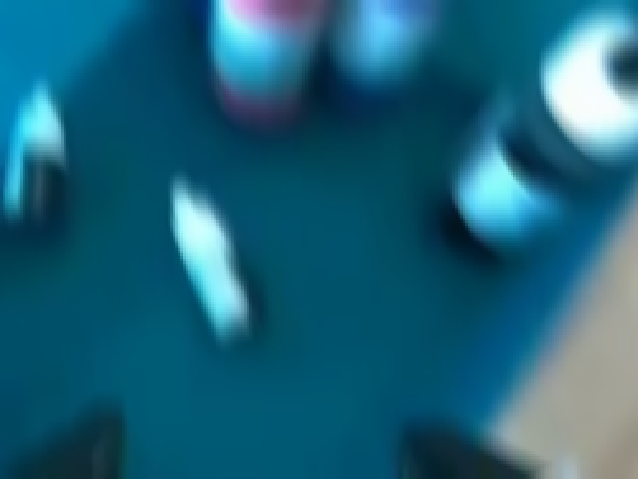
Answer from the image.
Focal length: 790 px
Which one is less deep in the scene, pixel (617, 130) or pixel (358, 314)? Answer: Pixel (617, 130)
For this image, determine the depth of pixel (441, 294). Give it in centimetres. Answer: 29.1 cm
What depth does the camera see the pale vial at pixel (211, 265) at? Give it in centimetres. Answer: 26.8 cm
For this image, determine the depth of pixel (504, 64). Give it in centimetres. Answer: 29.9 cm
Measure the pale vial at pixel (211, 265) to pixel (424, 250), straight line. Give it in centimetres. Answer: 7.9 cm
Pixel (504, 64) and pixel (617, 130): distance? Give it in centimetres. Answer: 9.3 cm
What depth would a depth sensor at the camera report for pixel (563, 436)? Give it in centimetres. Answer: 28.2 cm
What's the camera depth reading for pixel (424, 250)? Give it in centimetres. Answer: 29.6 cm
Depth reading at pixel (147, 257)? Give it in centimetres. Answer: 27.6 cm
